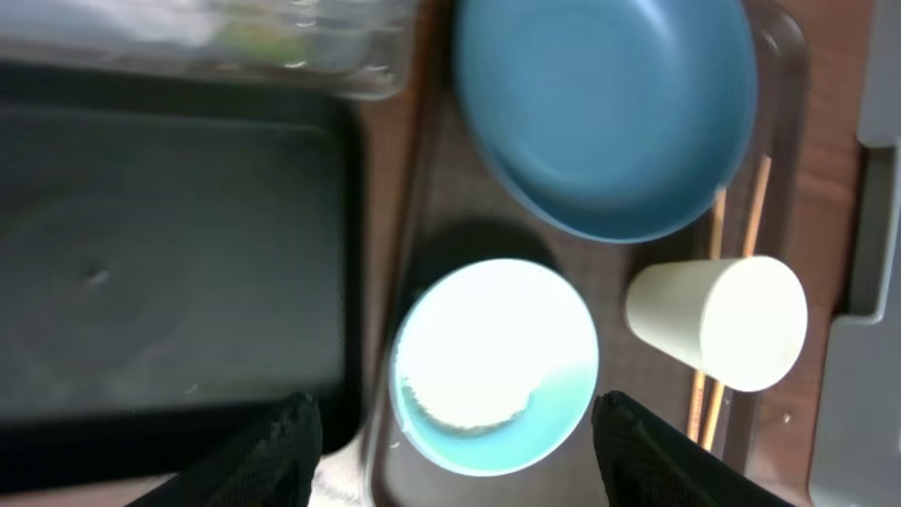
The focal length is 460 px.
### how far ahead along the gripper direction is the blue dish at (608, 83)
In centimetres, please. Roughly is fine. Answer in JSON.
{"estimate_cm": 27}

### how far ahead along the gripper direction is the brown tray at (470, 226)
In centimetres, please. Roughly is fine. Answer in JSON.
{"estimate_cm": 20}

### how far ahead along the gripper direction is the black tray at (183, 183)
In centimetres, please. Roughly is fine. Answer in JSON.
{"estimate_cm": 16}

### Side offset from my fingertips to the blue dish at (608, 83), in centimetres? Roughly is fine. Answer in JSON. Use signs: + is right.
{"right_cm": 11}

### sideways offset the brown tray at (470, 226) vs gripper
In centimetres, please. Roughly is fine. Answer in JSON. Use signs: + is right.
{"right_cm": 1}

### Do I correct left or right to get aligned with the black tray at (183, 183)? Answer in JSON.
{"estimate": "left"}

